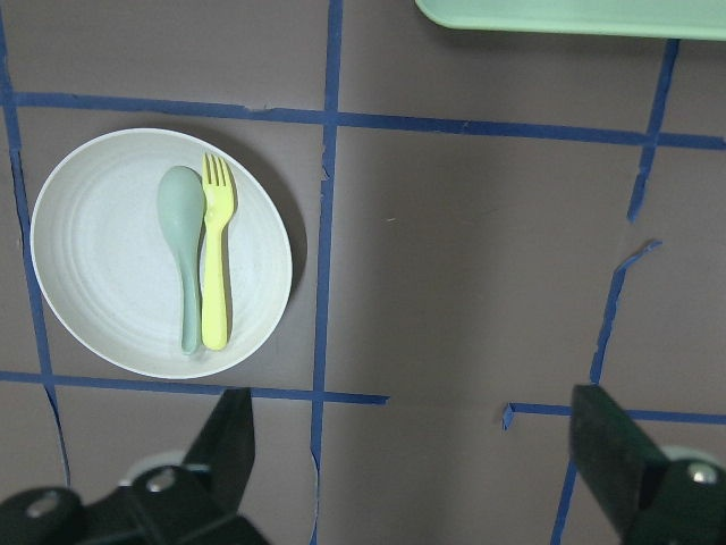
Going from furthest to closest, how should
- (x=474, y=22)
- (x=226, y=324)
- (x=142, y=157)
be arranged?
(x=226, y=324)
(x=142, y=157)
(x=474, y=22)

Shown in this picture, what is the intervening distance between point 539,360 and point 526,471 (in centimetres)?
11.6

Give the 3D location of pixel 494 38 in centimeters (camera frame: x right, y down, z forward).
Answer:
(8.5, -16.3, 37.2)

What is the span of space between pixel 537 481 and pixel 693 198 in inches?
11.16

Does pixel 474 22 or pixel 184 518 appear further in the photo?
pixel 474 22

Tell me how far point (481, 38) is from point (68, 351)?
42.2 centimetres

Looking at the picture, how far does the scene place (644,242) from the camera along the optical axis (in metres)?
0.418

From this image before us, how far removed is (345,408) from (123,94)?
0.309 m

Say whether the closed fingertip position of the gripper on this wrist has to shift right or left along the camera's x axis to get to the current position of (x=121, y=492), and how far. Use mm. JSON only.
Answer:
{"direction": "left", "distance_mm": 57}

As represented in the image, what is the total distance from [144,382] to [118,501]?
407 millimetres

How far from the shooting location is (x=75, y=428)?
485mm

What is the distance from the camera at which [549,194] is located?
40.7 centimetres

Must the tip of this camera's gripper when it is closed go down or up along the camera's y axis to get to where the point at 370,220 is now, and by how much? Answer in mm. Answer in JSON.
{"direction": "up", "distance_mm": 78}

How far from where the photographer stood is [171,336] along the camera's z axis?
0.445 m

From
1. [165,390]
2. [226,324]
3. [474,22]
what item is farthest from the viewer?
[165,390]

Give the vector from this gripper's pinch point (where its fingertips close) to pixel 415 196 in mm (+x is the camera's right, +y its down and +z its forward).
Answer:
(22, -95, 250)

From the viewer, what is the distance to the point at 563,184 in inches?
15.92

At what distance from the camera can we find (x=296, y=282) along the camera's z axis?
43.6 centimetres

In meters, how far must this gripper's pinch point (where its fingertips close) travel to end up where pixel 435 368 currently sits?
0.305

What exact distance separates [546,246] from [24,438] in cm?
49.7

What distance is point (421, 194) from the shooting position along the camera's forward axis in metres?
0.409

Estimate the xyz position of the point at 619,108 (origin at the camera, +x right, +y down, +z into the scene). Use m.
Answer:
(0.180, -0.118, 0.386)

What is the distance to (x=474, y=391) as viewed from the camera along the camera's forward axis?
46.4cm

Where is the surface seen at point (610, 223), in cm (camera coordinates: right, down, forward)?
(18.6, -3.7, 41.4)

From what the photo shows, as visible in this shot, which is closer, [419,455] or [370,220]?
[370,220]

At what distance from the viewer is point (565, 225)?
1.360ft

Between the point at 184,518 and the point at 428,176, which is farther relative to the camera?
the point at 428,176
